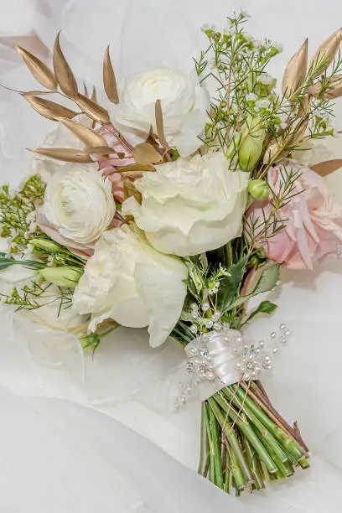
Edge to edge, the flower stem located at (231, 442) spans 0.6 centimetres.
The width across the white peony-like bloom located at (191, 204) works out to 8.1 centimetres.
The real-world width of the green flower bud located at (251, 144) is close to 1.4 centimetres.
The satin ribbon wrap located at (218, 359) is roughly 4.8 centimetres across.
